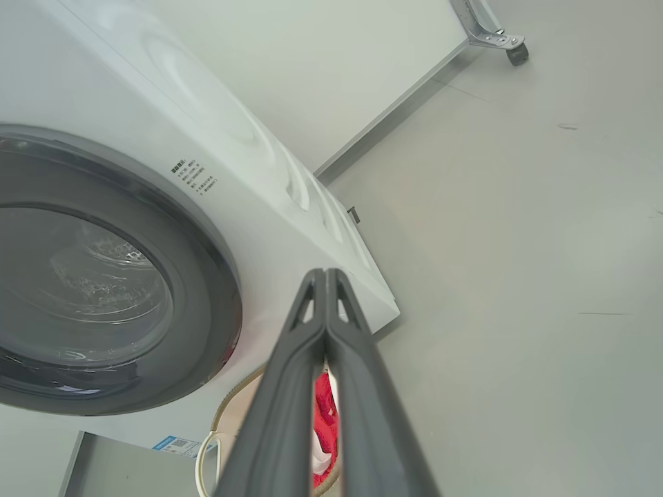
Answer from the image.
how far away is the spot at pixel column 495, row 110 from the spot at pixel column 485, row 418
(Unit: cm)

71.0

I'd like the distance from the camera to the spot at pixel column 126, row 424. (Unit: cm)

61.0

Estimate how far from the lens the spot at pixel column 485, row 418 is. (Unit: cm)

45.5

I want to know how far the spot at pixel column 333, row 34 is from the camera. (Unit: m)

0.907

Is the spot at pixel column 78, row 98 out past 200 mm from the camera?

yes

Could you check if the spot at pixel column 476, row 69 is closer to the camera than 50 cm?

no

